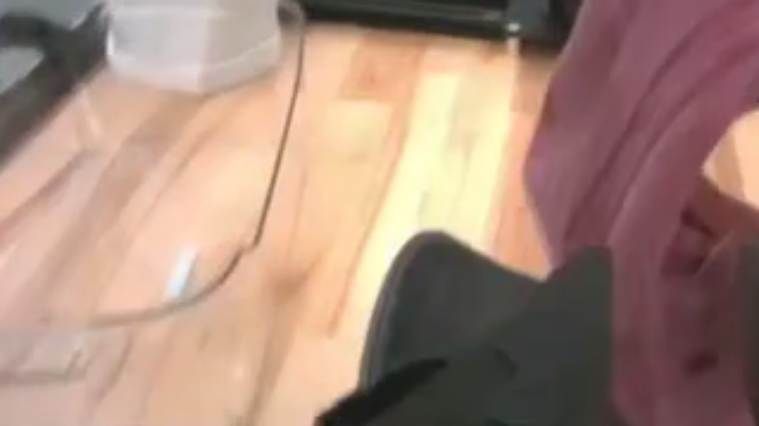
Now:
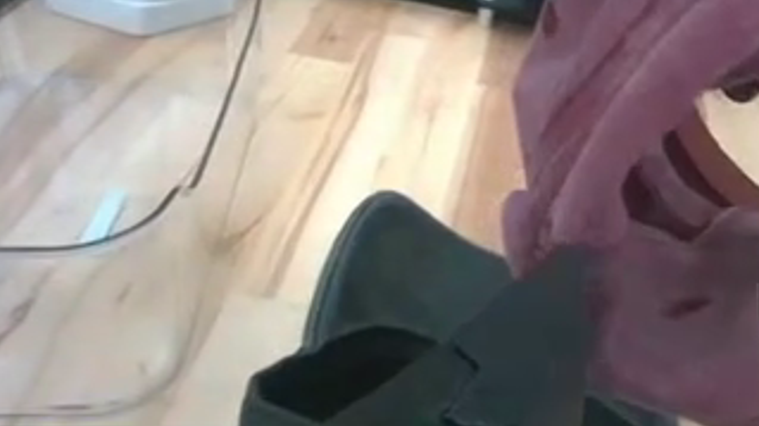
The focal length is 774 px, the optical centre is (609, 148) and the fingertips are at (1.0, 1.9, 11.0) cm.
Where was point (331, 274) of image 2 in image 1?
[381, 318]
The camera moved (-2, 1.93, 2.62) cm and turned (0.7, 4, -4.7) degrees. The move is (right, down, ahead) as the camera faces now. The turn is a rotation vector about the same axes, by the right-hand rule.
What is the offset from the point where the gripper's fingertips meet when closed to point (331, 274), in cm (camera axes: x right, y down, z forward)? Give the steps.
In image 1: (381, 318)
Lens distortion: small
With the camera's turn undone = (381, 318) rotated by (-0.7, -4, 4.7) degrees = (306, 310)
Parallax in y = 310 - 274 = 36 px
Pixels from centre = 310 - 148 = 162 px
Depth = (focal length · move down - pixels from centre · move ahead) / parallax = (774 · 1.93 - 162 · 2.62) / 36 = (1493.82 - 424.44) / 36 = 1069.38 / 36 = 29.7 cm
Right of the camera = (x - centre x) · depth / focal length = (331 - 609) · 29.7 / 774 = -10.7 cm
Down from the camera = (y - centre y) · depth / focal length = (274 - 148) · 29.7 / 774 = 4.8 cm
Offset = (right, down, depth) - fingertips = (-10.7, 4.8, 29.7) - (1.0, 1.9, 11.0) = (-11.7, 2.9, 18.7) cm
Between the fingers? no
